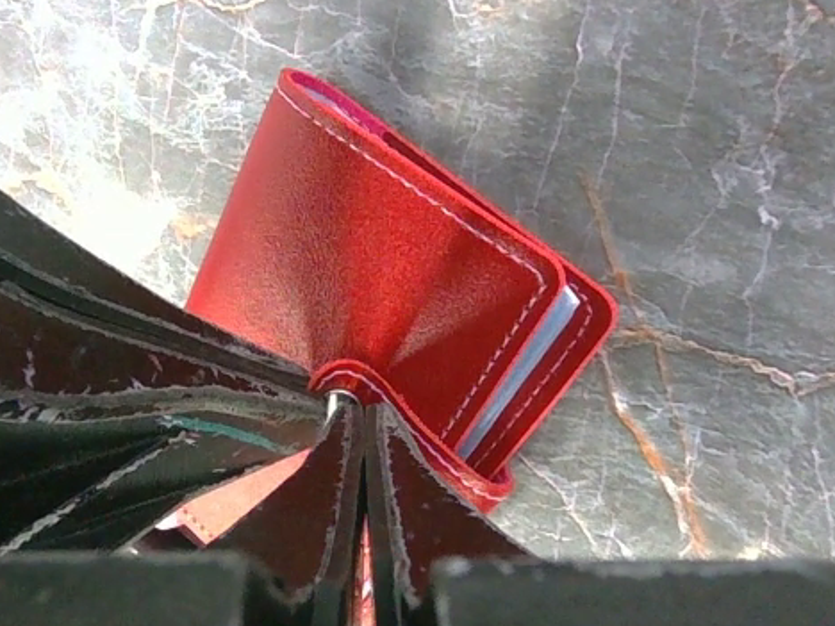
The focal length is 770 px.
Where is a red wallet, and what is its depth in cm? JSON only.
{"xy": [373, 273], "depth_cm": 14.9}
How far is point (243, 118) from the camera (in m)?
0.174
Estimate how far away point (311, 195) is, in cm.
15.4
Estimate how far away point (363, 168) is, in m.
0.147
